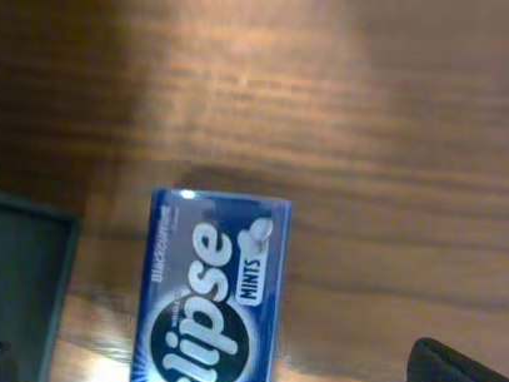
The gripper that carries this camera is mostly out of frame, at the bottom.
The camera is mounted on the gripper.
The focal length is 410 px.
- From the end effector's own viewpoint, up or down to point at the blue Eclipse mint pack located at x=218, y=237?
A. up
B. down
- A. up
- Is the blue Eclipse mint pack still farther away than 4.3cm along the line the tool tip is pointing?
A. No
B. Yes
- A. No
